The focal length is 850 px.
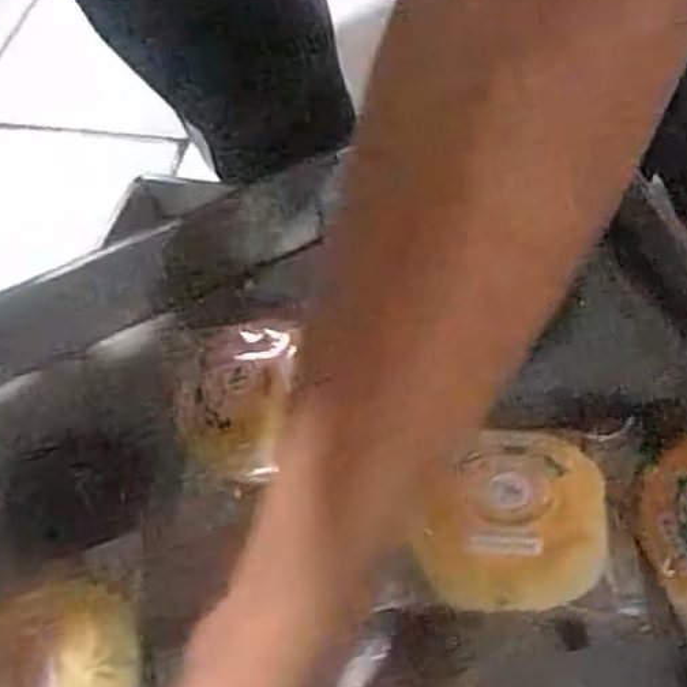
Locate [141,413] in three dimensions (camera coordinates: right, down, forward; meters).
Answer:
(-0.110, 0.039, 0.516)

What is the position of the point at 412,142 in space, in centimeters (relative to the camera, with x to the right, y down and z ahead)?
(2.1, -5.8, 24.2)

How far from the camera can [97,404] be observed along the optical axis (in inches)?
20.60

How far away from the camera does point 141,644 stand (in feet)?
1.378

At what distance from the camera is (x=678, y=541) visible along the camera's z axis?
0.369 metres

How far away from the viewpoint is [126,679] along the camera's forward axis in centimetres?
41.3

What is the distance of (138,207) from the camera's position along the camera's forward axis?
0.608m

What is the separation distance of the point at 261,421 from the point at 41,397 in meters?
0.162

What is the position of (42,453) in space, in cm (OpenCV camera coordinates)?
(-16.1, 6.0, 51.3)

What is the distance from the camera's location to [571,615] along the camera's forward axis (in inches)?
15.16

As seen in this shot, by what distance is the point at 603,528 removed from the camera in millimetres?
385

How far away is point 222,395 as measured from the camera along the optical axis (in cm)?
44.5

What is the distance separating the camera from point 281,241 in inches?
20.98
